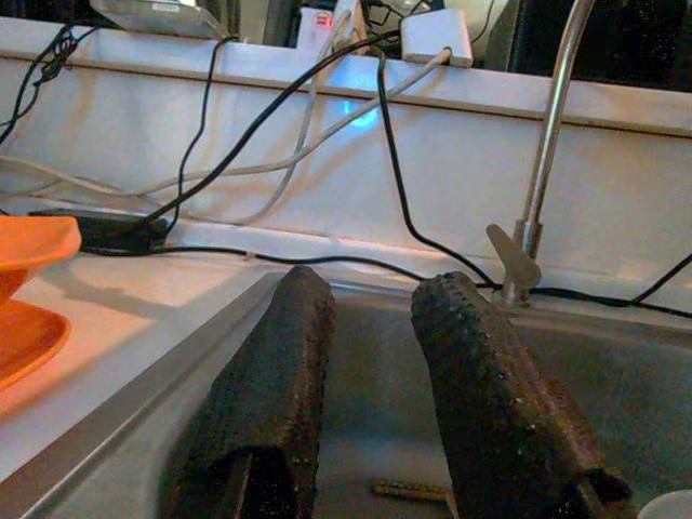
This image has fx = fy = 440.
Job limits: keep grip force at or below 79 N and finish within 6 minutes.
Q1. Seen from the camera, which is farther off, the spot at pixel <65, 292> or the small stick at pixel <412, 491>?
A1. the small stick at pixel <412, 491>

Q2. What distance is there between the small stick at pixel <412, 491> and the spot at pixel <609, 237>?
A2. approx. 356mm

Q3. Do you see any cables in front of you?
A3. Yes, several.

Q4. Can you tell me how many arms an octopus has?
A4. An octopus has eight arms.

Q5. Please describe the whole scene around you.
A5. My two dark gripper fingers are held over a stainless steel sink with a slim metal tap at its back right. Something orange sits on the white counter to the left. Black and white cables run along the white wall and over the ledge above it.

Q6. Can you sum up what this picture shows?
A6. Two dark, textured gripper fingers reach over a metal sink, with a tap and several cables along the white wall behind it.

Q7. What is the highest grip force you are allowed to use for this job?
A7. 79 N

